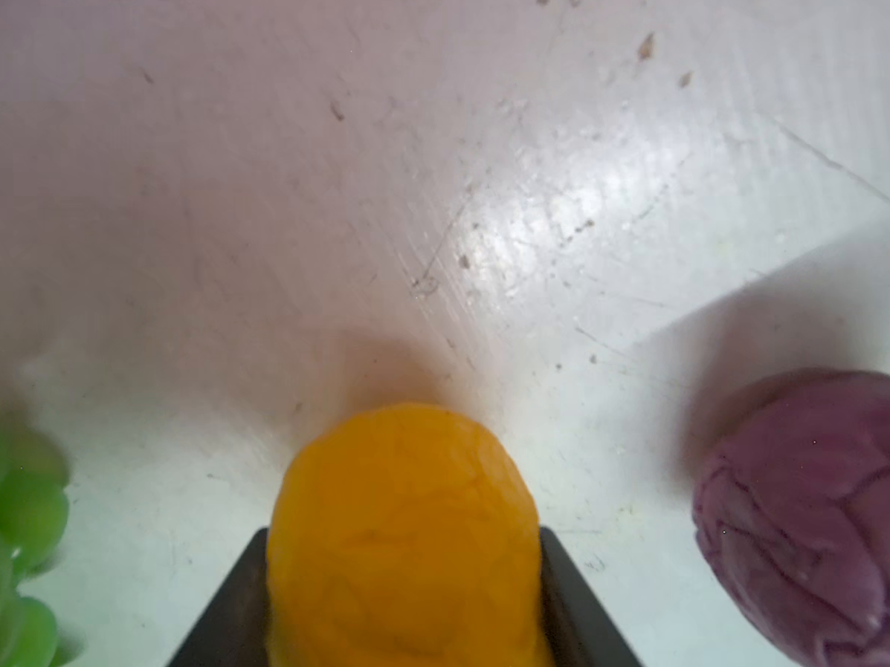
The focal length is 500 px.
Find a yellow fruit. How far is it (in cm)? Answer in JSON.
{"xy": [406, 558], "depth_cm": 7.3}
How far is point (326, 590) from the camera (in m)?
0.07
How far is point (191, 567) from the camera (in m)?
0.13
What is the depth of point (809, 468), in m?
0.09
